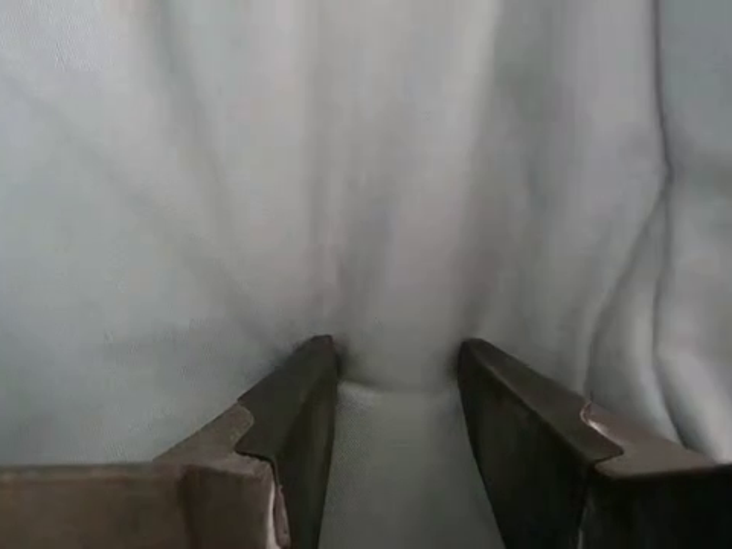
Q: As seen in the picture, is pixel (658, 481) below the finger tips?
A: yes
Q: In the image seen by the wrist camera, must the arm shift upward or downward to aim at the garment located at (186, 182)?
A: up
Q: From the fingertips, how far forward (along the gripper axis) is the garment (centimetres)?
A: 0.9
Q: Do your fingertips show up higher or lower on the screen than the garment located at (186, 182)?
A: lower
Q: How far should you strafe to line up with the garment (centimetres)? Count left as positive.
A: 4.5
